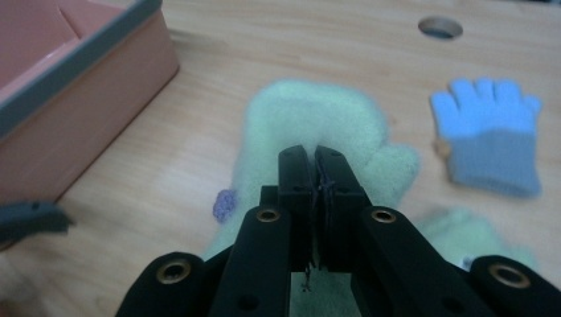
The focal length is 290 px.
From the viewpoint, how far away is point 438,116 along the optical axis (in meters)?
0.259

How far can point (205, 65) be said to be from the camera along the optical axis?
0.328m

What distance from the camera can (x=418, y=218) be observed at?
8.28 inches

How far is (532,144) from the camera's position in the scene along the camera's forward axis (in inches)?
8.89

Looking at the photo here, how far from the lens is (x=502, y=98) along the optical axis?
0.256m

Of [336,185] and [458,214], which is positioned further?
[458,214]

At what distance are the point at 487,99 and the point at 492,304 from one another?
0.886ft

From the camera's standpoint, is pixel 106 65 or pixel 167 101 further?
pixel 167 101

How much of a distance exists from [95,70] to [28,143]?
7.1cm

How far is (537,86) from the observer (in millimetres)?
277

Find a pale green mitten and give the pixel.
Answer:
(311,119)

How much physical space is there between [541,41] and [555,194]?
204 mm

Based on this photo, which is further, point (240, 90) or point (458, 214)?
point (240, 90)

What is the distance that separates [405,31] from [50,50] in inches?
17.01

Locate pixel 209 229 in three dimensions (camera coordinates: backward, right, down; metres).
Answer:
(-0.216, -0.053, 0.053)

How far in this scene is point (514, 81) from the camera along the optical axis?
0.930 feet

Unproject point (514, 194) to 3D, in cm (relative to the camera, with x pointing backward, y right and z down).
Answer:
(-20.7, 17.0, 2.7)

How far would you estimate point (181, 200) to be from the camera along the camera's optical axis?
231mm
